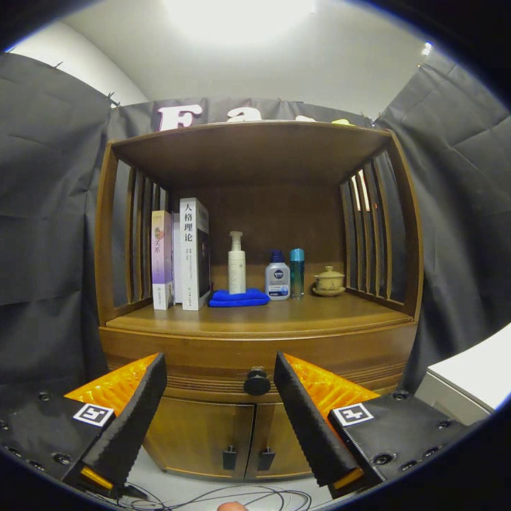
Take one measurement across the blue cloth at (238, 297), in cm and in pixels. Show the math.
True span ≈ 12.7 cm
Opposite edges: (210, 299), (268, 296)
Span in pixels = √((268 − 210)² + (299 − 296)²) = 58 px
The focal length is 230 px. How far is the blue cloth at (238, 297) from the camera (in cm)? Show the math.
Distance = focal length × true span / span in pixels = 230 × 12.7 / 58 = 50.4 cm
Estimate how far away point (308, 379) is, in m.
0.106
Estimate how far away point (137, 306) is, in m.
0.465
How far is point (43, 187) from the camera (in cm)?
68.7
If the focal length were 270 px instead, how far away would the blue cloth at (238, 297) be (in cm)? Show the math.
Distance = focal length × true span / span in pixels = 270 × 12.7 / 58 = 59.1 cm
